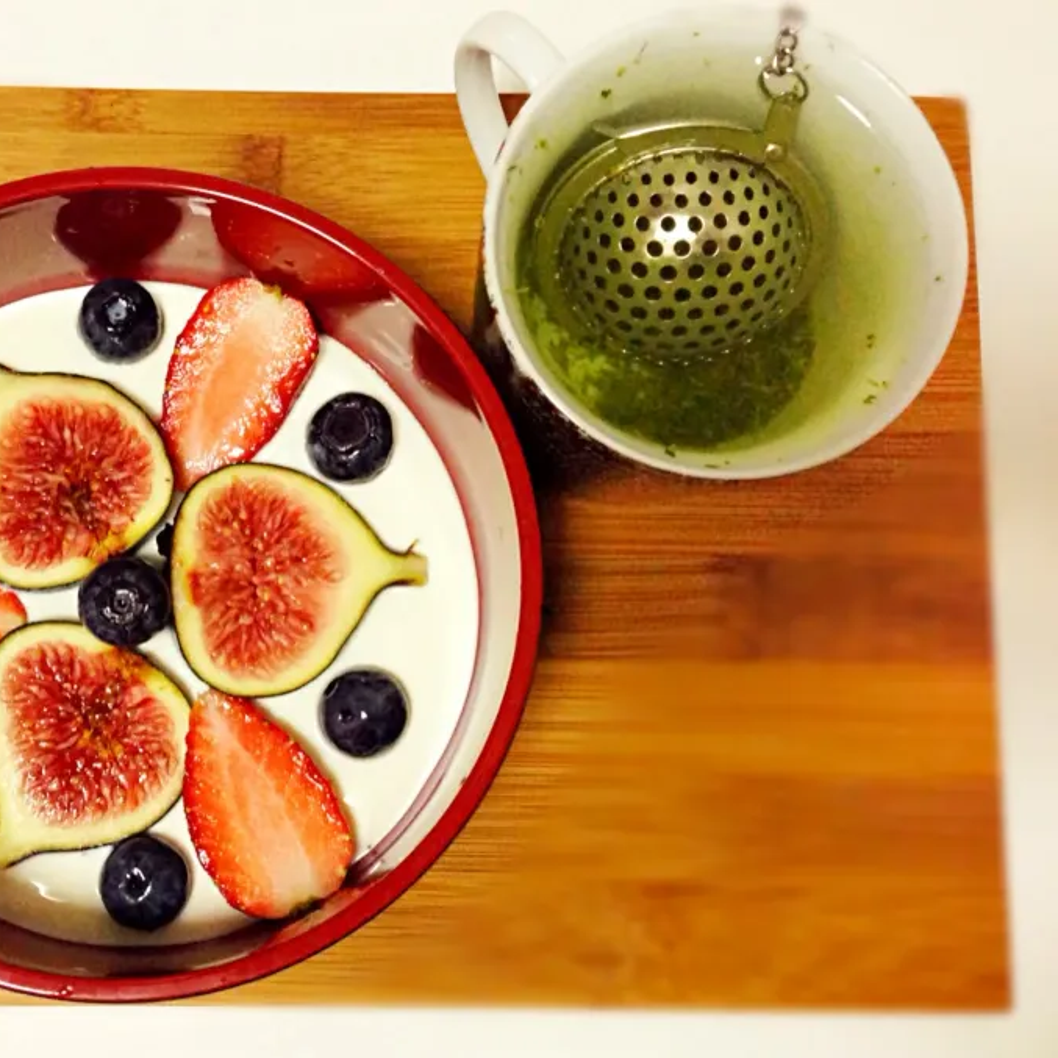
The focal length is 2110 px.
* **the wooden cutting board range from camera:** 16.9 inches
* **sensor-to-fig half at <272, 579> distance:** 16.7 inches
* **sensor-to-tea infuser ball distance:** 15.2 inches
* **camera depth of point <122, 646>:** 16.6 inches
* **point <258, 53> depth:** 17.9 inches
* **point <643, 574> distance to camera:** 17.0 inches
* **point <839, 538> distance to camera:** 17.2 inches
